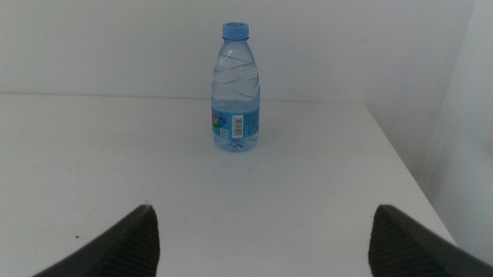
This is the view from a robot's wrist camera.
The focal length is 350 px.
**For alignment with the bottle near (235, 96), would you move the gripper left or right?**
left

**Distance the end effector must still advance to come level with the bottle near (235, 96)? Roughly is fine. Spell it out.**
thirty-three centimetres

